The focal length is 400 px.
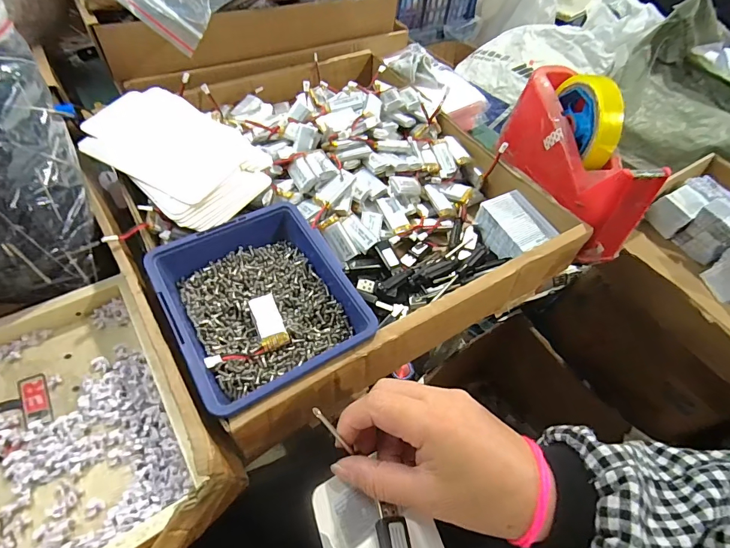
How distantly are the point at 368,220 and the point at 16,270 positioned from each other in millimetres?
275

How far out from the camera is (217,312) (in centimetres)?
29.8

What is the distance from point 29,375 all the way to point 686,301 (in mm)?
689

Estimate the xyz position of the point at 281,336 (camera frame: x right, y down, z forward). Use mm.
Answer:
(-60, 45, 287)

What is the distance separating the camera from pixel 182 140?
14.99 inches

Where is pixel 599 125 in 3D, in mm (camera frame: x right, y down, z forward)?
(218, -138, 370)

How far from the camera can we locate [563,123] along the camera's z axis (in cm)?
39.5

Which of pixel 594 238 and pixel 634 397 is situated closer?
pixel 594 238

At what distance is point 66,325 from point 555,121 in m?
0.48

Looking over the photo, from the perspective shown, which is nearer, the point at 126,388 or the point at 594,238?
the point at 126,388

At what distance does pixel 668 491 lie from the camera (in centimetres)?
21.9

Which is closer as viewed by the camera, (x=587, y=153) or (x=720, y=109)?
(x=587, y=153)

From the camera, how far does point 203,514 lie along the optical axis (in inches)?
9.04

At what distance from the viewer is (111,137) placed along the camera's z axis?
37.7 cm

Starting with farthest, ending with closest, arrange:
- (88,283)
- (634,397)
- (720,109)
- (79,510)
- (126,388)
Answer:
(720,109), (634,397), (88,283), (126,388), (79,510)

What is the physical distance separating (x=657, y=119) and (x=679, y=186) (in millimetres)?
501

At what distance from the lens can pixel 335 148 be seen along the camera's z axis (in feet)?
1.29

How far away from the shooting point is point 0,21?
26.0cm

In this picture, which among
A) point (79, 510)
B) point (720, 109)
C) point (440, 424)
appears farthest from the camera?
point (720, 109)

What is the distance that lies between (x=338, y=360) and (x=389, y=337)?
0.131 ft

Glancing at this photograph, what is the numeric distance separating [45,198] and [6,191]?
0.088 ft

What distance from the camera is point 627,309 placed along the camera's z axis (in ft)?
2.23

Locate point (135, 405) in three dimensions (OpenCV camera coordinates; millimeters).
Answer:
(-159, 91, 277)
